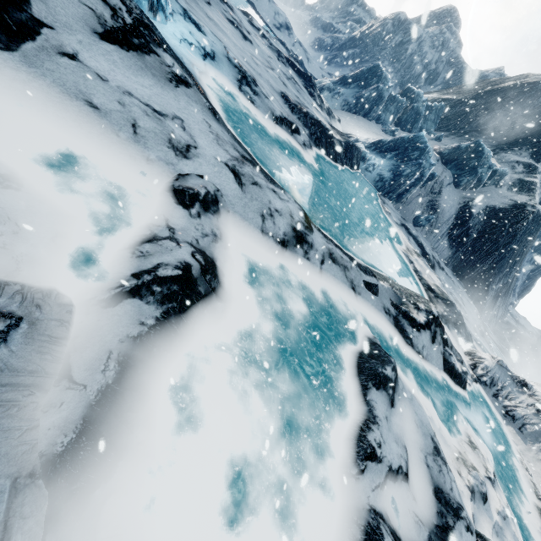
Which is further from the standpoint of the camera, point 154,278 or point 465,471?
point 465,471

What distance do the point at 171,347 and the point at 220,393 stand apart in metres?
0.91

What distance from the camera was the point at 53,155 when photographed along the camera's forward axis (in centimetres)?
362

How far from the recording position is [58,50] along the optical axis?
4.15 metres

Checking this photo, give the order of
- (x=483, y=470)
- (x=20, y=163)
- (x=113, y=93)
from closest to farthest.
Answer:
(x=20, y=163)
(x=113, y=93)
(x=483, y=470)

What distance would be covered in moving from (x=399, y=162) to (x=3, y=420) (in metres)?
31.6

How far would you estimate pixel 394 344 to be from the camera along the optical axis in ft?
27.0

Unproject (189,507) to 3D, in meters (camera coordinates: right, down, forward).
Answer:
(-0.79, 2.33, 2.65)

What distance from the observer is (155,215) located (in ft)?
13.7

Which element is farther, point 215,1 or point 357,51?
point 357,51

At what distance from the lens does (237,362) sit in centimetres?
392

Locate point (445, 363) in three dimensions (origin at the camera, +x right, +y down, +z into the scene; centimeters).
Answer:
(633, 339, 981)

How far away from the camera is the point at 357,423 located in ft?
15.5

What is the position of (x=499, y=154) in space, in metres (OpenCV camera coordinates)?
(30.25, -15.37, 35.78)

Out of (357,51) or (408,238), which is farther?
(357,51)

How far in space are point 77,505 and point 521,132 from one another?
188 feet

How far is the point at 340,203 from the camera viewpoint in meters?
13.9

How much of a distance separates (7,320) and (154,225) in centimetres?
213

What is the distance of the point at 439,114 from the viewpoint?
4050 centimetres

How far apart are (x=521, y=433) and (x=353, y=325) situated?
1152cm

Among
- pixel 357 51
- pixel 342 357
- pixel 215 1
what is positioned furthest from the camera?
pixel 357 51

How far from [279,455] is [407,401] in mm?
4254

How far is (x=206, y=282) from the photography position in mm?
3865
